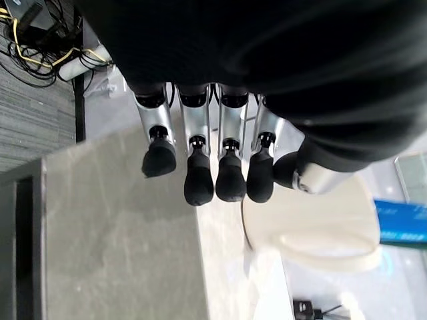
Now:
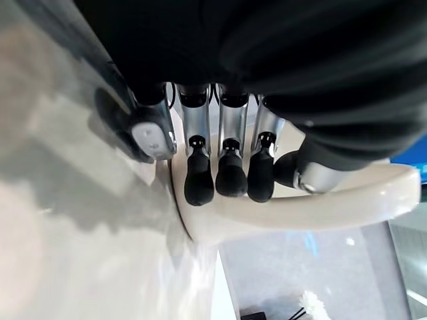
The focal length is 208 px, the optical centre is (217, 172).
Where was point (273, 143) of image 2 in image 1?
on the gripper
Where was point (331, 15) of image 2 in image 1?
on the gripper
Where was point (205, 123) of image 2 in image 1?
on the gripper
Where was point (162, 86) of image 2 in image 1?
on the gripper
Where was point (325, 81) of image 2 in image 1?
on the gripper
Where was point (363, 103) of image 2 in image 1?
on the gripper
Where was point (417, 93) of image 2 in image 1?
on the gripper
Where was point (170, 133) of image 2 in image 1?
on the gripper
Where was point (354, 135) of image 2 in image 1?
on the gripper
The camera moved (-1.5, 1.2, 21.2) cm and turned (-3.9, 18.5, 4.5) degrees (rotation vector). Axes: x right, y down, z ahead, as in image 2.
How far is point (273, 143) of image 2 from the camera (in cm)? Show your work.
Same point in image 1: it moves with the camera, so can't triangulate
Depth ~ 12.7 cm
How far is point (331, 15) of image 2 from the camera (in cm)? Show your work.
Same point in image 1: it moves with the camera, so can't triangulate
Depth ~ 4.2 cm
